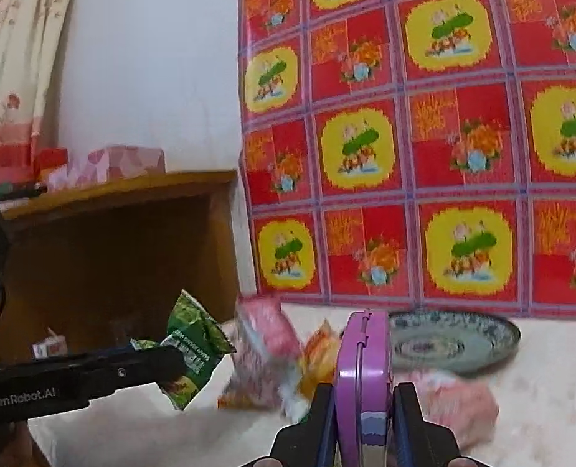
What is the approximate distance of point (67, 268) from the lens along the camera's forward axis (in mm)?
638

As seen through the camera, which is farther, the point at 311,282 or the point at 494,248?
the point at 311,282

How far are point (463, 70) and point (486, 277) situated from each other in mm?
258

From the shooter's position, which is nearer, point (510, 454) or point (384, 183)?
point (510, 454)

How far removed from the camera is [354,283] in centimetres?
53.4

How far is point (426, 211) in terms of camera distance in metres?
0.454

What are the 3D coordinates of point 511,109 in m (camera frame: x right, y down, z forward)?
(0.247, -0.155, 0.373)

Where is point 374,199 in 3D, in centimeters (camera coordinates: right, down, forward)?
(11.3, -4.6, 49.7)

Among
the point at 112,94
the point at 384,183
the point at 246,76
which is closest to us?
the point at 384,183

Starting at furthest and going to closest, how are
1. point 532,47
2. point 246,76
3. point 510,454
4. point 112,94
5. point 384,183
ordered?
point 112,94
point 246,76
point 384,183
point 532,47
point 510,454

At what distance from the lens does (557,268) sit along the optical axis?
360 mm

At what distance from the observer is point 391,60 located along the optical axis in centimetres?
45.5

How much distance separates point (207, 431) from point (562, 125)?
0.471 metres

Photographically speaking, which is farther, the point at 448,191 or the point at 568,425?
the point at 448,191

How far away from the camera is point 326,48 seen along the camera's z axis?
20.30 inches

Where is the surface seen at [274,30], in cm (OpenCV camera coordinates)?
(-3.8, -33.8, 57.6)

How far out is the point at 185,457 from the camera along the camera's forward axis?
8.90 inches

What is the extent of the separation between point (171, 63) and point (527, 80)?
2.305 ft

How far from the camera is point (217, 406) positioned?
0.990 ft

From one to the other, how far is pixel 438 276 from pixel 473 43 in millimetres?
303

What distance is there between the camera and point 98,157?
27.26 inches

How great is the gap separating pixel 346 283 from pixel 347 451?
44.6 cm

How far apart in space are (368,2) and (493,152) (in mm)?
277
